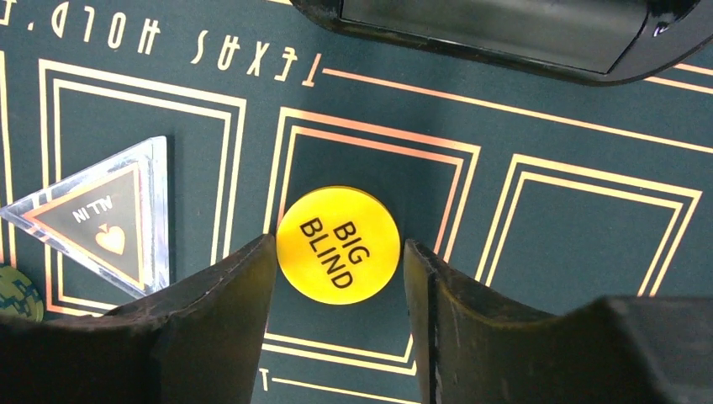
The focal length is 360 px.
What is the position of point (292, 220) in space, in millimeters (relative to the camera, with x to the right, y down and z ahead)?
(-24, 8, 142)

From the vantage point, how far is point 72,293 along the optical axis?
0.159 metres

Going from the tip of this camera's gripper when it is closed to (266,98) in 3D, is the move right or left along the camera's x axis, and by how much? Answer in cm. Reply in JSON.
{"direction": "left", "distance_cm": 2.7}

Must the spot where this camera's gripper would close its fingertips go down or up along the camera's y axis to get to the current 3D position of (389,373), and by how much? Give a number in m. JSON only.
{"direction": "down", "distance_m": 0.062}

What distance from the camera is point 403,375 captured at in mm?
167

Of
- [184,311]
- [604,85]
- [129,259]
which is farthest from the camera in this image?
[129,259]

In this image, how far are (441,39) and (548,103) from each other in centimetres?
5.3

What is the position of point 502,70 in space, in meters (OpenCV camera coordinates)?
(0.055, -0.048, 0.132)

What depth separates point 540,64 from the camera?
0.382 ft

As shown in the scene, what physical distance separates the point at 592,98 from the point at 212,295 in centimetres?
14.6

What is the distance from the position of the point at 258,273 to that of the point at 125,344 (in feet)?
0.218

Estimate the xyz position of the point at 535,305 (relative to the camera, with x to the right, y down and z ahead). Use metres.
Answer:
(0.080, 0.046, 0.157)

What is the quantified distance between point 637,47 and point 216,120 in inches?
5.62

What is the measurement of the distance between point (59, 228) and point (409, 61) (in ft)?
0.493

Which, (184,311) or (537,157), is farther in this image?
(537,157)

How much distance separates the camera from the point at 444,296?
8.3 centimetres

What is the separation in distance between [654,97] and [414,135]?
0.296 feet

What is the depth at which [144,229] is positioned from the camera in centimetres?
14.1

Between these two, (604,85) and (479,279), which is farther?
(479,279)

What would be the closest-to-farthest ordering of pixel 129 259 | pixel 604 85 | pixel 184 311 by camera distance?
1. pixel 184 311
2. pixel 604 85
3. pixel 129 259

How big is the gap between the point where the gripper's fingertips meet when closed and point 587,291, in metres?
0.110

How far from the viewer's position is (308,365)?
0.166 meters

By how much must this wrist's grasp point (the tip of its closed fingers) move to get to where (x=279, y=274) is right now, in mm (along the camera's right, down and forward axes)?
(-25, 14, 6)

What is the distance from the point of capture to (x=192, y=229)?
0.150m

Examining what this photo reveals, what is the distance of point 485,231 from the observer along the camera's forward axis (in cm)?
14.8

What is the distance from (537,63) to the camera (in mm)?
117

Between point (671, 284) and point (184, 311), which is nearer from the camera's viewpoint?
point (184, 311)
